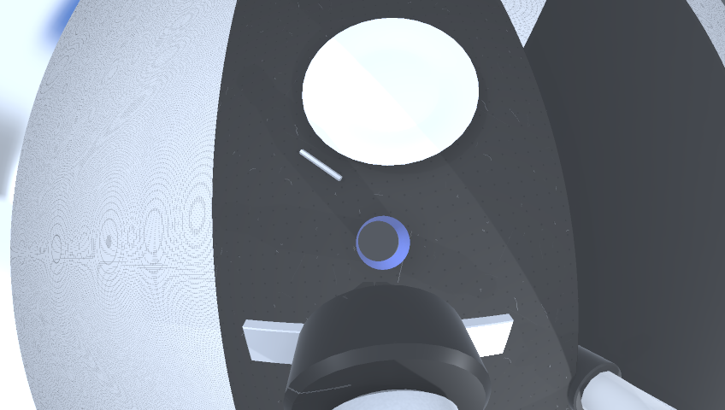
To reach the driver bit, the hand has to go left.
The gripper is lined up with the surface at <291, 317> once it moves 0.10 m left and 0.15 m down.
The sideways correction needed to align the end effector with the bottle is 0.01 m right.
